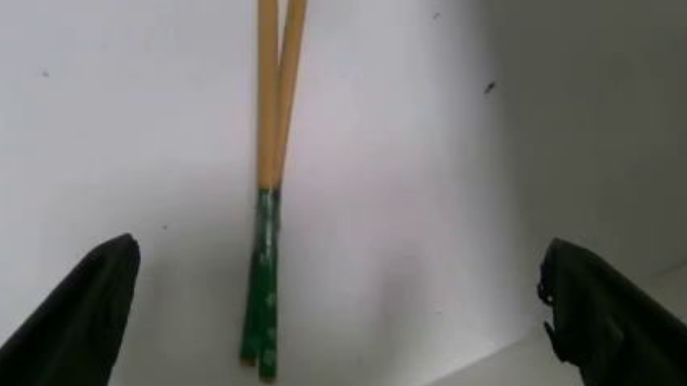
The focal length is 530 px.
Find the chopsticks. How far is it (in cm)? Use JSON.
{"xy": [272, 187], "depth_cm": 20.8}
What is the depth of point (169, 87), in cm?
19.6
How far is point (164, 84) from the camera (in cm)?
19.5
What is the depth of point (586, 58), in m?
0.252
